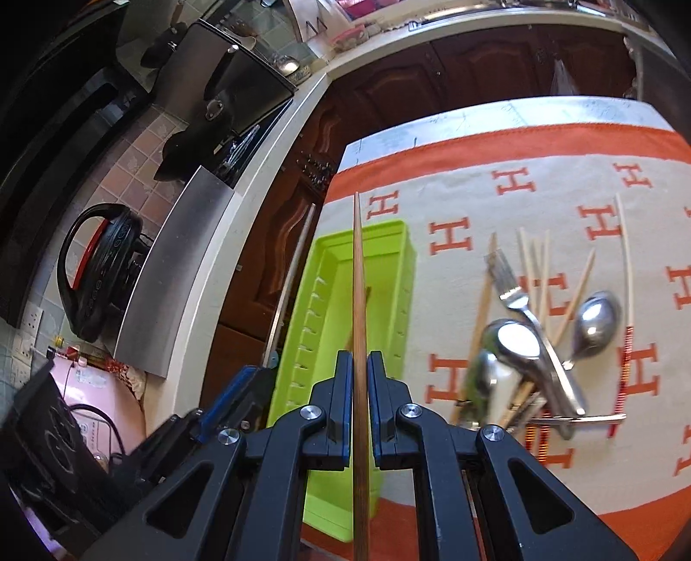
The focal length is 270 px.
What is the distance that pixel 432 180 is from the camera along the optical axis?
1.031 feet

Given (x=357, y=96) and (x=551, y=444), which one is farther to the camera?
(x=357, y=96)

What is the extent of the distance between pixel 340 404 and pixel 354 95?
3.108 feet

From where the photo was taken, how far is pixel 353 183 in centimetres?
40.3

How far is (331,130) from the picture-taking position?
66.1 cm

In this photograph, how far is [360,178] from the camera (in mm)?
398

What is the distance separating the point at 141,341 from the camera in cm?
27.6

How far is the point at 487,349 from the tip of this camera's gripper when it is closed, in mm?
122

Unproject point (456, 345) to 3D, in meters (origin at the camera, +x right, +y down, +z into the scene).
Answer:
(0.087, 0.043, 0.220)

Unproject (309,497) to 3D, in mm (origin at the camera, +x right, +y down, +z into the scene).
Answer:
(-50, 211, 215)

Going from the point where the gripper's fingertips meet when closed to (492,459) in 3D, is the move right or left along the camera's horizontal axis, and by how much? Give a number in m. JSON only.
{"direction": "right", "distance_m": 0.035}

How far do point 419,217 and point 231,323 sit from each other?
0.312 metres

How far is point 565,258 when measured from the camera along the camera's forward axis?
18.9 centimetres

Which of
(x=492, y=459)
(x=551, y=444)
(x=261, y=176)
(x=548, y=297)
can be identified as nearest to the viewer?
(x=492, y=459)

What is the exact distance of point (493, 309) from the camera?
0.701 feet

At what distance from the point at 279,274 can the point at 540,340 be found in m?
0.433

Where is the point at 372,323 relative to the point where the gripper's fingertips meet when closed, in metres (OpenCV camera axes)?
(0.014, -0.008, 0.145)

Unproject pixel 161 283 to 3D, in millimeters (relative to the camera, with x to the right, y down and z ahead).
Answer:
(-289, -19, 313)

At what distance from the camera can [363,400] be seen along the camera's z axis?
107 mm

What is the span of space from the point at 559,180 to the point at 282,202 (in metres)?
0.473

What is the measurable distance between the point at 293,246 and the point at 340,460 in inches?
19.26

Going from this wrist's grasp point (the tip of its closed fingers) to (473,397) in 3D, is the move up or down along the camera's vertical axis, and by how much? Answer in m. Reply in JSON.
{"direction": "down", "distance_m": 0.042}

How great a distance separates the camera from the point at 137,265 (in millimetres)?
376

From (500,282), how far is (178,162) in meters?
0.720

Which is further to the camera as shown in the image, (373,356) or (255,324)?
(255,324)

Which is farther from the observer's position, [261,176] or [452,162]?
[261,176]

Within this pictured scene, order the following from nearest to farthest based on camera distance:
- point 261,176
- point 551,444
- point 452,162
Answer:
1. point 551,444
2. point 452,162
3. point 261,176
